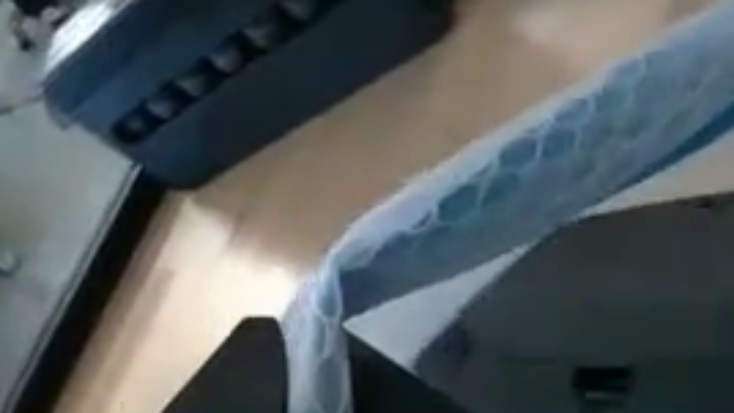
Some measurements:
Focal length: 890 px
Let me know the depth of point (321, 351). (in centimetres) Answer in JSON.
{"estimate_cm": 8.9}
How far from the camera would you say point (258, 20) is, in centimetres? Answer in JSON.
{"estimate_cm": 36.8}
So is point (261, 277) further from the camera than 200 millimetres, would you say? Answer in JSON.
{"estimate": true}
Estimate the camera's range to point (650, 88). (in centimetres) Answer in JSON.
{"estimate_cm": 10.2}
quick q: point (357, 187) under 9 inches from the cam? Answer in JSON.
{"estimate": false}
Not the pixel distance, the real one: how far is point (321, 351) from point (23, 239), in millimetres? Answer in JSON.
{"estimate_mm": 3291}
